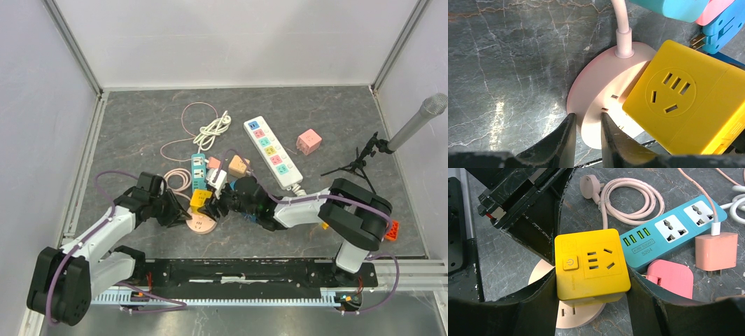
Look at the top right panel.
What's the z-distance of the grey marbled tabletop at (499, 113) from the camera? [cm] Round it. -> approximately 13 centimetres
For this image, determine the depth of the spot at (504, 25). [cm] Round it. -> approximately 10 centimetres
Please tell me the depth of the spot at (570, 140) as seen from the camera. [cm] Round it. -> approximately 10 centimetres
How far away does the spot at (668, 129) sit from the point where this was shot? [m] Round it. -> approximately 0.11 metres
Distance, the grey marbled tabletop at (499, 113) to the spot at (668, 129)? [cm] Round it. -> approximately 11 centimetres
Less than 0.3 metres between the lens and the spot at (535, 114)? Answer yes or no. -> yes
